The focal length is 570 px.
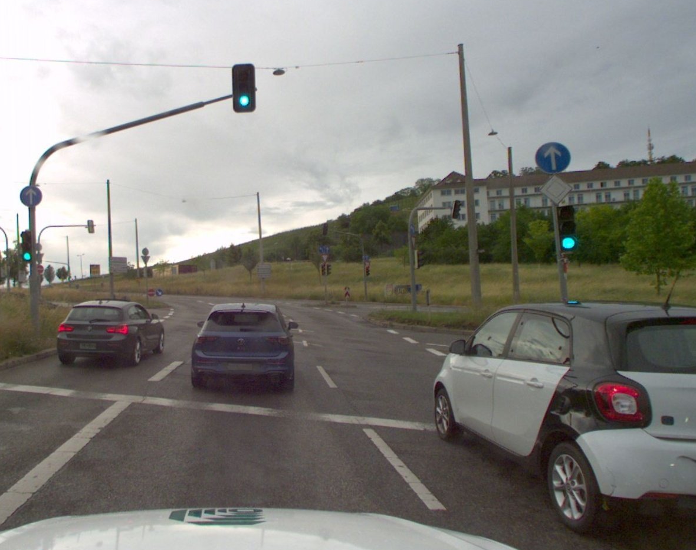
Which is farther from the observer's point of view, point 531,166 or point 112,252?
point 112,252

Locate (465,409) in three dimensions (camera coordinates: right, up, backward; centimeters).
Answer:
(108, -132, -610)

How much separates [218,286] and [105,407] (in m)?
69.3

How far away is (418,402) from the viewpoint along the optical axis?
8900 millimetres

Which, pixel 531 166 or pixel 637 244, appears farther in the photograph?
pixel 637 244

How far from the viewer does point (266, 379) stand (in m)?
8.82

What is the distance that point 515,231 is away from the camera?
43.2 metres

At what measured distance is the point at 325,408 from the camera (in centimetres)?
812

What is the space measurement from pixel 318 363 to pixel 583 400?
963 centimetres

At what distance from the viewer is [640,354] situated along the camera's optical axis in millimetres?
4110

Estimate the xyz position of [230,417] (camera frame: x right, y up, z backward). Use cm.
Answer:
(-184, -217, -861)

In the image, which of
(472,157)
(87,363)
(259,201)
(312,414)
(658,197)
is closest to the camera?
(312,414)

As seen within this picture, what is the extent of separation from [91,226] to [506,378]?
41613mm

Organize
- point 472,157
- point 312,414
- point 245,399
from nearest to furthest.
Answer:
point 312,414
point 245,399
point 472,157

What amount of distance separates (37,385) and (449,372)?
670 centimetres

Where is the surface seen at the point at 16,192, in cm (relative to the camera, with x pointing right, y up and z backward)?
(-891, 225, -1391)

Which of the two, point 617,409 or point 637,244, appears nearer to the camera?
point 617,409

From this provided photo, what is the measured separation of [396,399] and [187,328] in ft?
50.3

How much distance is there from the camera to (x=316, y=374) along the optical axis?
11656 mm

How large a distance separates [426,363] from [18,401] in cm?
925

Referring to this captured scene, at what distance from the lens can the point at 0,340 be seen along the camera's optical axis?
11325mm

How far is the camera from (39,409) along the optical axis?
692cm

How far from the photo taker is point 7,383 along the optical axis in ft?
29.1
